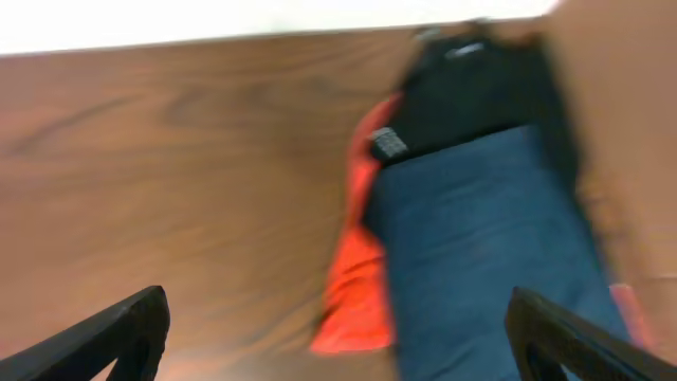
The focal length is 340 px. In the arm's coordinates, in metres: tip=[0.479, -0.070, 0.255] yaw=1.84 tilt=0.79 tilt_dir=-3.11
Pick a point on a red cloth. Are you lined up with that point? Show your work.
Red cloth: pixel (354, 286)
Going straight down, the gripper lands at: (274, 308)
Gap right in the image ≈ 0.080 m
Gap up in the image ≈ 0.023 m
Image right, in the arm's axes = (cos(yaw), sin(yaw)) = (cos(1.84), sin(1.84)) = (-0.266, 0.964)
Image up, in the arm's axes = (-sin(yaw), cos(yaw)) = (-0.964, -0.266)
Move = gap right * image right + gap up * image up = 0.080 * (-0.266, 0.964) + 0.023 * (-0.964, -0.266) = (-0.043, 0.071) m
Goal = tip + move = (0.479, -0.070) + (-0.043, 0.071) = (0.436, 0.001) m
Distance to move = sqrt((-0.043)^2 + 0.071^2) = 0.083 m
Lined up (within 0.02 m)? 0.083 >= 0.02, so no
